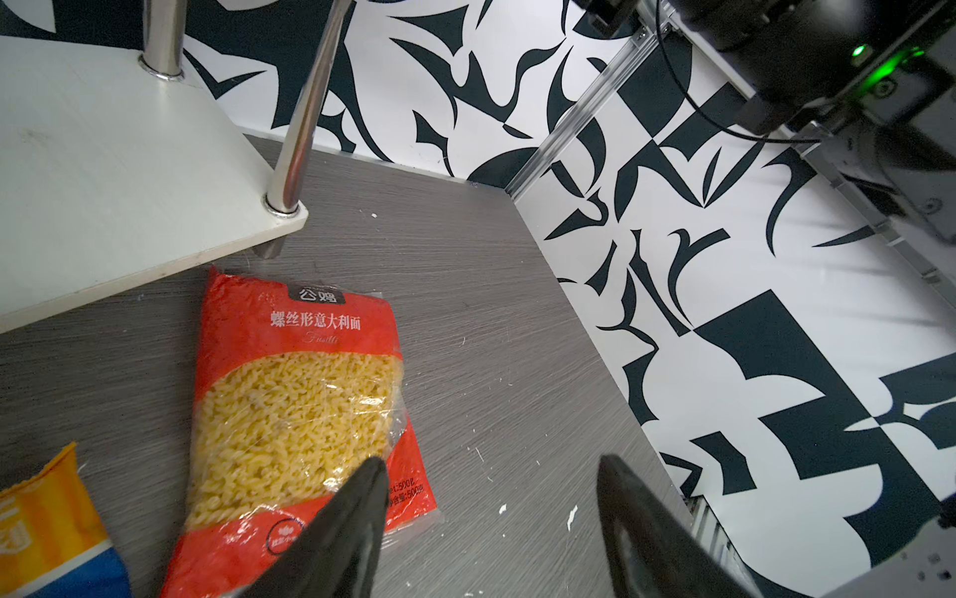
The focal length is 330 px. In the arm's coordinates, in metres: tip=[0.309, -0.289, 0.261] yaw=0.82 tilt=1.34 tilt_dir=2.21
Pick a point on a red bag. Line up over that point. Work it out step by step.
Red bag: at (297, 407)
Spot straight below the gripper: (271, 586)
Gap right in the picture ~ -0.032 m (measured parallel to the ground, though from here the point appears right of the landing spot)
Gap up in the picture ~ 0.095 m
Picture right, in the arm's axes = (cos(yaw), sin(yaw)) = (cos(0.82), sin(0.82)) = (0.682, 0.731)
Picture up, in the arm's axes = (-sin(yaw), cos(yaw)) = (-0.731, 0.682)
Move = gap right * picture right + gap up * picture up = -0.032 * (0.682, 0.731) + 0.095 * (-0.731, 0.682) = (-0.091, 0.041) m
Target = tip + move = (0.309, -0.289) + (-0.091, 0.041) = (0.218, -0.248) m
Length of the move = sqrt((-0.091)**2 + 0.041**2) = 0.100 m
Lined up to begin with (within 0.02 m)? 0.100 >= 0.02, so no
